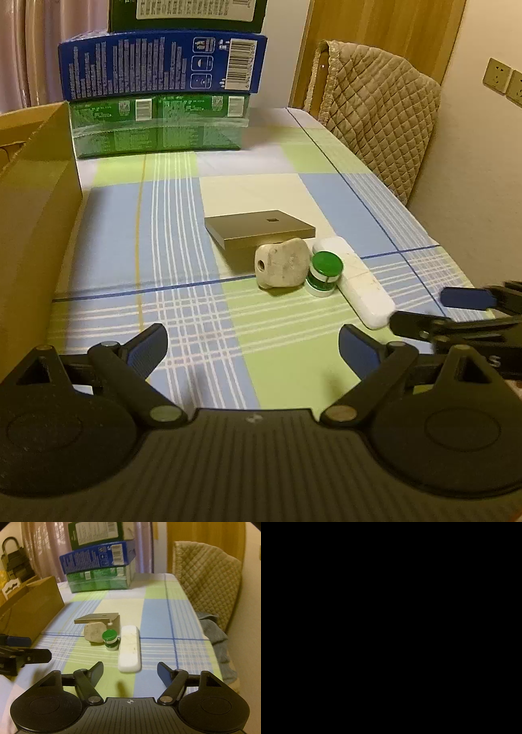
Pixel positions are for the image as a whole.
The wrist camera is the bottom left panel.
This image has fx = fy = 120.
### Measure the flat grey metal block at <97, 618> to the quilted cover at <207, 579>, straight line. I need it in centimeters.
56 centimeters

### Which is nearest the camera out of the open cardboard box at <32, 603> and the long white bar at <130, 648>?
The long white bar

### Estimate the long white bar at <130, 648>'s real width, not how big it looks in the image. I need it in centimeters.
4 centimeters

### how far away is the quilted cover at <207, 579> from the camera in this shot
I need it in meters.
0.47 meters

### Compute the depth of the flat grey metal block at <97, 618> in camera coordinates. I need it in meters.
0.26 meters

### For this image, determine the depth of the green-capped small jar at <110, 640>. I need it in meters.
0.23 meters

